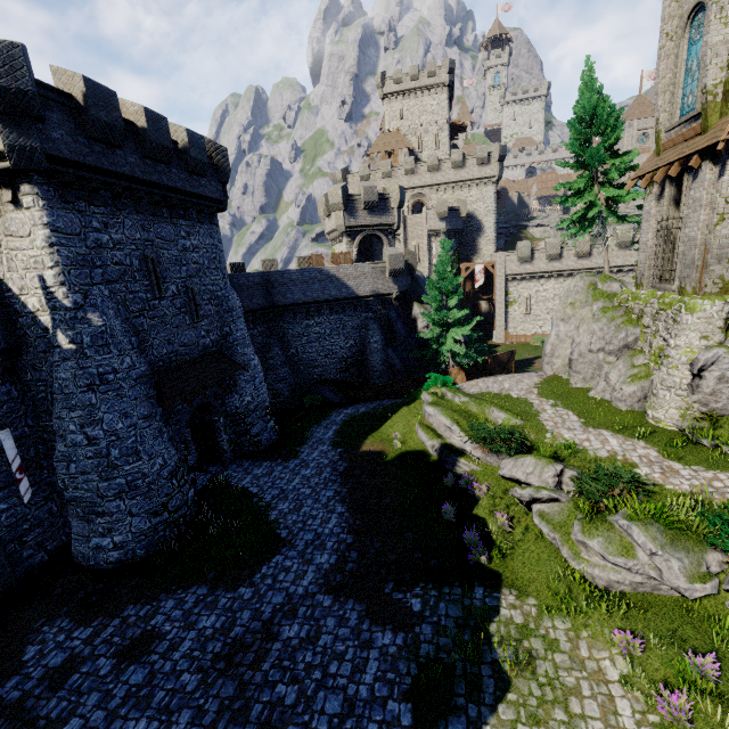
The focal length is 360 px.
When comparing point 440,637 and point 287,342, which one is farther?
point 287,342

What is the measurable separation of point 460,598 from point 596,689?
347 cm

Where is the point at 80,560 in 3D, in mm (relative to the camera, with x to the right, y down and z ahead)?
(-11031, 7627, 14148)

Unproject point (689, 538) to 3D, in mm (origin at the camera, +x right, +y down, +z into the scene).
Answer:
(8455, 4516, 9477)

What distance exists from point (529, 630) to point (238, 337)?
18679mm

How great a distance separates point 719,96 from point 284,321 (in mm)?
25687

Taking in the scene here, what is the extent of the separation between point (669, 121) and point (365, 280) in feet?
63.6

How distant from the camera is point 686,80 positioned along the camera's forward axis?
15648 mm

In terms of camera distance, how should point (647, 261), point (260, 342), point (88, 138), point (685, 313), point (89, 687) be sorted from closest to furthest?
point (89, 687)
point (88, 138)
point (685, 313)
point (647, 261)
point (260, 342)

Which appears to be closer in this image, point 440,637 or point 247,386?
point 440,637

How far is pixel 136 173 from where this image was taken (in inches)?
575

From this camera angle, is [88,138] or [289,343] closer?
[88,138]

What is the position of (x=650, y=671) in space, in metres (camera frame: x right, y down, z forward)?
(6.51, 6.97, 8.28)

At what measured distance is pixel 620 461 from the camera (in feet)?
43.4

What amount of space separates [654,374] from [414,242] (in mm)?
34723

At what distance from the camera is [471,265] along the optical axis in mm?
44469

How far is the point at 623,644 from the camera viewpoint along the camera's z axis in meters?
8.70

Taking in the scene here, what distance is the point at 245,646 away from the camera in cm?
1030

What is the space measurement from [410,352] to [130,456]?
1990 cm

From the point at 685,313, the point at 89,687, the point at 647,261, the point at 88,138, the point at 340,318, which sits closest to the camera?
the point at 89,687

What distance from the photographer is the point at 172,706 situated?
353 inches

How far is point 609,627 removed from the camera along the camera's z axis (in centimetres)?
925

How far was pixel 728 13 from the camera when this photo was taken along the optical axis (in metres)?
13.2
